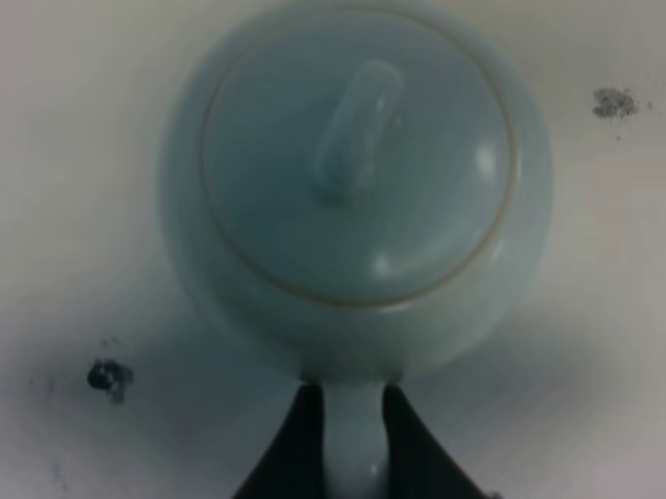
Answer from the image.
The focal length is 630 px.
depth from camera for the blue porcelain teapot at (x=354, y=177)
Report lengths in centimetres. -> 16.4
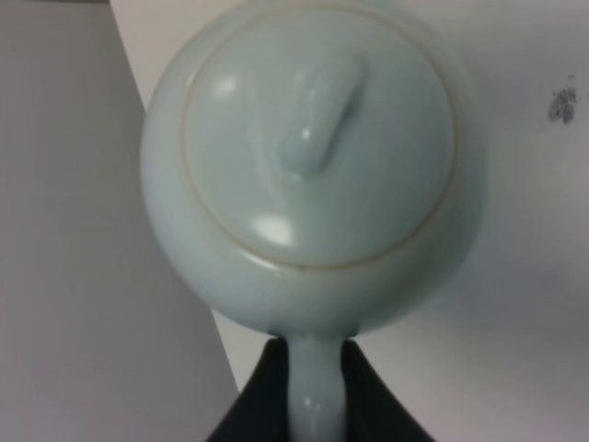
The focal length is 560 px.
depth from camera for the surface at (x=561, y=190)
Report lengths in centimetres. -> 20.1
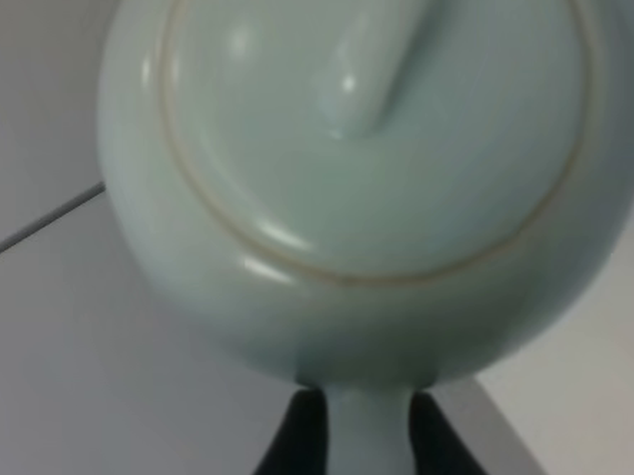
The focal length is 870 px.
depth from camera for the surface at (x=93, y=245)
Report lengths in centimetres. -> 41.1
